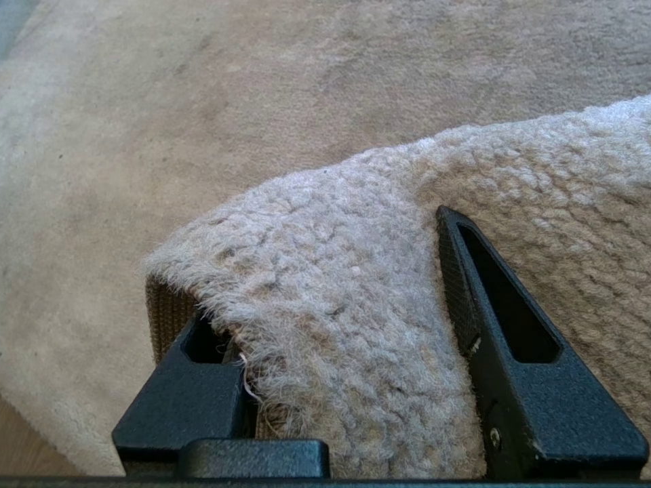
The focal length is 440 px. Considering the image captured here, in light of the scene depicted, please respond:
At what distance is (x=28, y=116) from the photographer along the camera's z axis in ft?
3.082

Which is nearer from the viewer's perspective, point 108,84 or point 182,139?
point 182,139

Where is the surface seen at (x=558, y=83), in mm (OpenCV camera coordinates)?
(225, -155, 429)

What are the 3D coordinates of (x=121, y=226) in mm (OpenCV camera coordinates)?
(-307, -27, 652)

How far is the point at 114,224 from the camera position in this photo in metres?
0.660

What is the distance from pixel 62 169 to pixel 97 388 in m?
0.451

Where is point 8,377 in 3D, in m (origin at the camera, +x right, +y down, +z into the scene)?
(-0.476, 0.201, 0.638)

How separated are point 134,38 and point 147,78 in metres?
0.149

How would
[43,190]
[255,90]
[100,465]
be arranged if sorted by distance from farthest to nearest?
1. [43,190]
2. [255,90]
3. [100,465]

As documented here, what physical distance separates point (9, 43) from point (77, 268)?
888 mm

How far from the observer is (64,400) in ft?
1.861

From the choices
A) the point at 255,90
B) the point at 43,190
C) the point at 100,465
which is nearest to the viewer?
the point at 100,465

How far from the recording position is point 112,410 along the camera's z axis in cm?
52.1

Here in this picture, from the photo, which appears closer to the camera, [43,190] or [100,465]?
[100,465]

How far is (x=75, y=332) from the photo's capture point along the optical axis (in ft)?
1.997

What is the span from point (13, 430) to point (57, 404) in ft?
0.298

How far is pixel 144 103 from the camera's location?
0.753 meters

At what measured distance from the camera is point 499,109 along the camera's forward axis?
44.6cm

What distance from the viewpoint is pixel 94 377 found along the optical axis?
1.829 feet

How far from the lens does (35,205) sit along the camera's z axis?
788 mm

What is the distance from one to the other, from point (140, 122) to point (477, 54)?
1.781 feet

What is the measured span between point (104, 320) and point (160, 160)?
0.826ft

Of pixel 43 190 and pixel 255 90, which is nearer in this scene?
pixel 255 90
